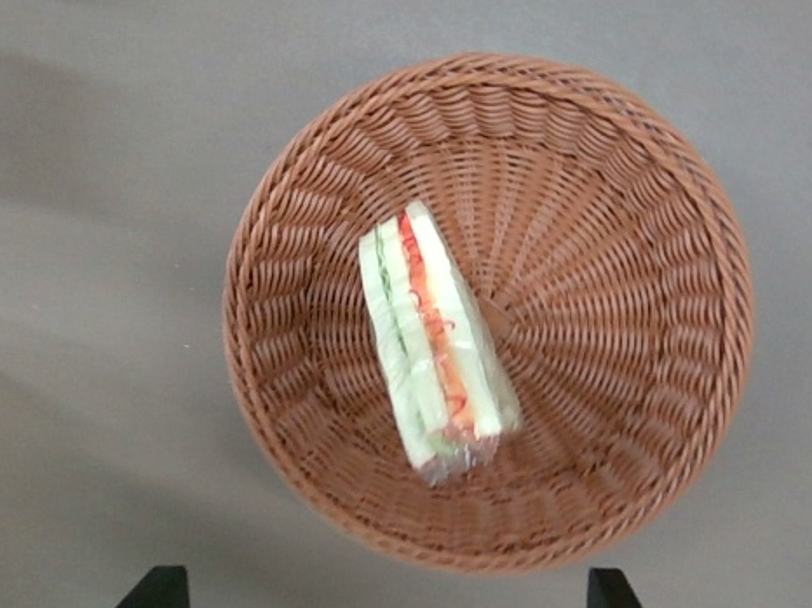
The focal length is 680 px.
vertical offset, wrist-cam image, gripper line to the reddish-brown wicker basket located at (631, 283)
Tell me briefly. Moving 0.06 m up aligns it.
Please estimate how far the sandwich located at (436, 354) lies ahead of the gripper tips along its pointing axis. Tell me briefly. About 0.17 m.
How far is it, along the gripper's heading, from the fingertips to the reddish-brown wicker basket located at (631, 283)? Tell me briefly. 0.25 m ahead.
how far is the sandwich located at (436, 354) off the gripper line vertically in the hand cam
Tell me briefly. 0.03 m up in the wrist view.
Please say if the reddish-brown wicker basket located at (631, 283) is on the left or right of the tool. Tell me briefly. For the reddish-brown wicker basket located at (631, 283), it's right.
